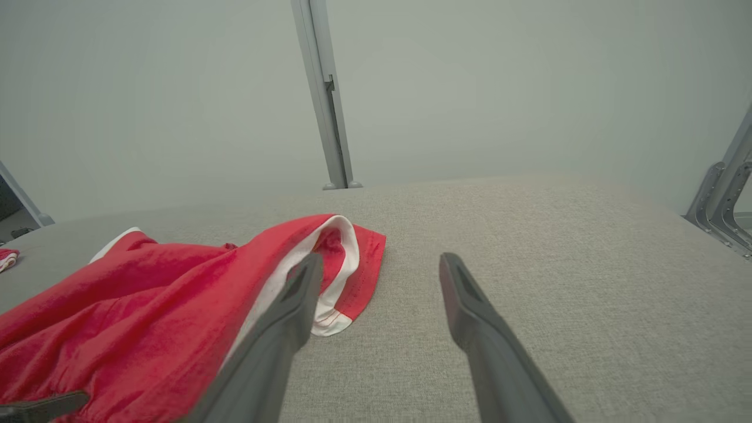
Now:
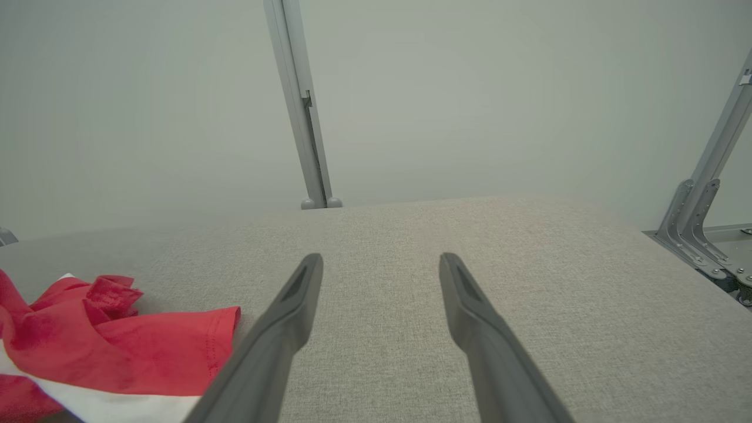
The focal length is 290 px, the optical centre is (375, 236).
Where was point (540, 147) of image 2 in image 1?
[565, 128]
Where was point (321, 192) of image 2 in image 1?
[342, 175]
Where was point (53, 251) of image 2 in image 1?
[96, 227]
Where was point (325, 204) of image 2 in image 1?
[346, 186]
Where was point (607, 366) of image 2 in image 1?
[632, 326]
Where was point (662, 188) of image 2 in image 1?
[692, 171]
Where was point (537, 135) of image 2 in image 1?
[562, 116]
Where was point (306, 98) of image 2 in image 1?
[329, 83]
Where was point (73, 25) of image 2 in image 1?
[105, 13]
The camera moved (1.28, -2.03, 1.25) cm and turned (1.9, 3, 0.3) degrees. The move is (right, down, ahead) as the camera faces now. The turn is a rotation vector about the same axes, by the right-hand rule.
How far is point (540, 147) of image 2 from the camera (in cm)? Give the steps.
Match in image 1: (565, 128)
Lens distortion: small
With the camera's turn undone = (565, 128) rotated by (-1.9, -3, -0.3) degrees = (541, 141)
Disparity in y = 141 - 147 = -6 px, too small to triangulate
Depth ≈ 69.5 cm
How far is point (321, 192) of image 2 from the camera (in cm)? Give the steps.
Match in image 1: (342, 175)
Lens distortion: small
With the camera's turn undone = (342, 175) rotated by (-1.9, -3, -0.3) degrees = (326, 185)
Disparity in y = 185 - 192 = -7 px, too small to triangulate
Depth ≈ 78.5 cm
